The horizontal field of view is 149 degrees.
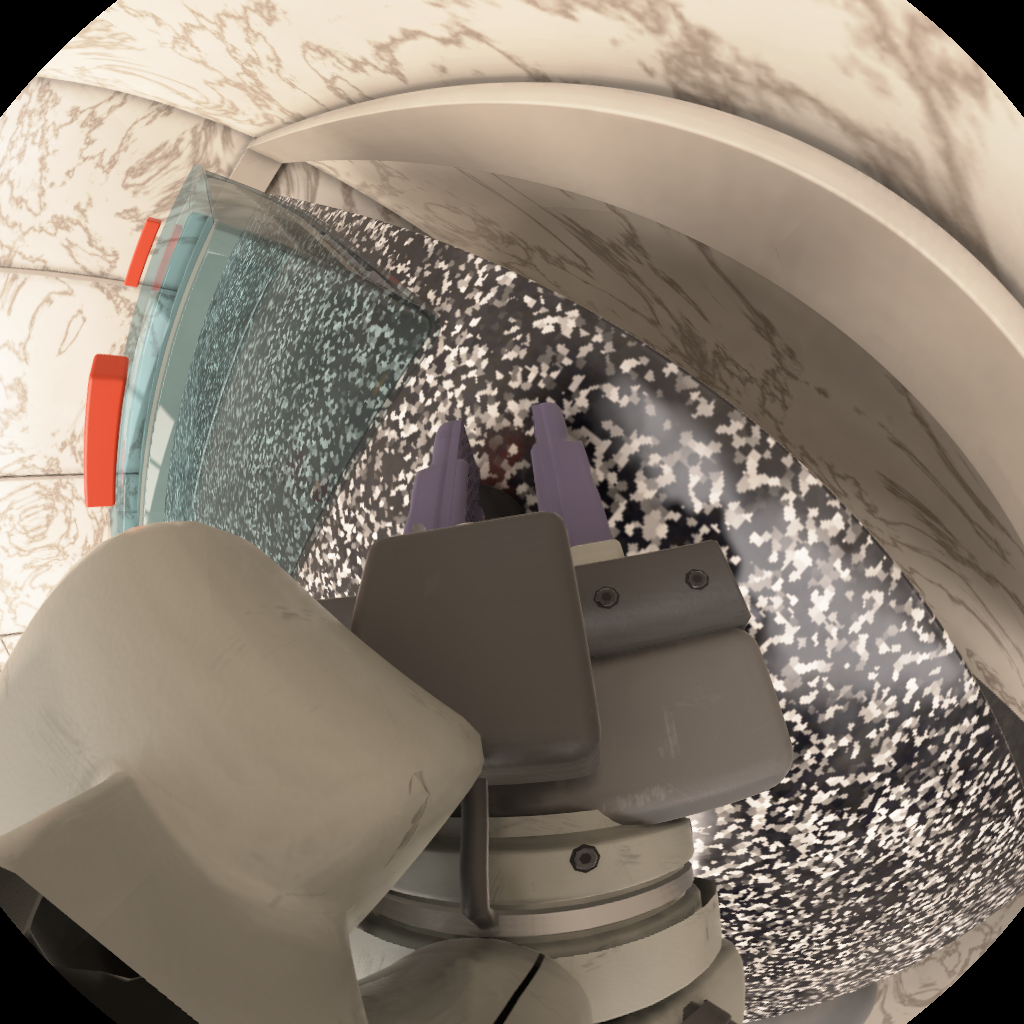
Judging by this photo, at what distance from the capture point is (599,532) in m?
0.092

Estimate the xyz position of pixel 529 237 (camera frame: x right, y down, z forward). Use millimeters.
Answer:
(27, -419, 493)

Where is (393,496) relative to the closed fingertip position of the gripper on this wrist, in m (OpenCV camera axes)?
(-0.064, 0.020, 0.059)

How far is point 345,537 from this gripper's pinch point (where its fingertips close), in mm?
143

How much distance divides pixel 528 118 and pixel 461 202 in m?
0.436

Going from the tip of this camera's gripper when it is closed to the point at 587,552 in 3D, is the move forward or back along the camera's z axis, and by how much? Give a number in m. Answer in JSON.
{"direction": "back", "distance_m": 0.068}

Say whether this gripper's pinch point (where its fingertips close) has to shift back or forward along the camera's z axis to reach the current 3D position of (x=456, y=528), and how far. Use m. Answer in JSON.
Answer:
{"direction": "back", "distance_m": 0.098}

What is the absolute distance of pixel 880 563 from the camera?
0.098m

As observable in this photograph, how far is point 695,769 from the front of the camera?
1.69 inches

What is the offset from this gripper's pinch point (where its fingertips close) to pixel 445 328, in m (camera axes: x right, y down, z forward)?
(-0.032, -0.070, 0.036)

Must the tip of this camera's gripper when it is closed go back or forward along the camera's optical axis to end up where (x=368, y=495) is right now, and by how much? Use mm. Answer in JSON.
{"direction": "forward", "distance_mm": 70}

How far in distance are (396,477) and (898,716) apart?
27.9 cm

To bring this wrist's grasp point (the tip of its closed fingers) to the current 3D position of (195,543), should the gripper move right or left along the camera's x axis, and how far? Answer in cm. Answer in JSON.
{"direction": "left", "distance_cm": 2.7}

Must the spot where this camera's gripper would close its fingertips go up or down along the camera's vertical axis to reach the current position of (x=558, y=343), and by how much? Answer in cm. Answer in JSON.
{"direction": "up", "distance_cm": 4.6}

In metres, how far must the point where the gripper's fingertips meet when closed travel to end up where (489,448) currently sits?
0.026

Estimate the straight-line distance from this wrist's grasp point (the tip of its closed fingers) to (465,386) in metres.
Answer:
0.050

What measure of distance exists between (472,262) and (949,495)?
0.423m

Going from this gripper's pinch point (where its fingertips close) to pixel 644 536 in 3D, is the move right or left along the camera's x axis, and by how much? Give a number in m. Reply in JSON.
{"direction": "right", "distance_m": 0.055}

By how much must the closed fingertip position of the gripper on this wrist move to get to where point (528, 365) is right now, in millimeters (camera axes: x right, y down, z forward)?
(11, -38, 13)

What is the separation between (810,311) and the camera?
0.639 ft
